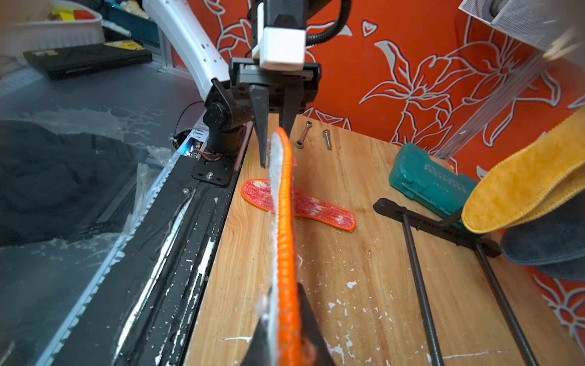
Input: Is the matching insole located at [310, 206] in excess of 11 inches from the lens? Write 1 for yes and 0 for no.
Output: 1
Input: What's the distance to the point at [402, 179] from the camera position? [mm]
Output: about 525 millimeters
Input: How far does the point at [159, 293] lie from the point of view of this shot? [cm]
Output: about 26.4 centimeters
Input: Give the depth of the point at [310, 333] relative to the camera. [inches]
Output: about 2.6 inches
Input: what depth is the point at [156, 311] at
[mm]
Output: about 252 millimeters
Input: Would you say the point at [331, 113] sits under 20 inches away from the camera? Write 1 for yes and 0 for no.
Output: 0
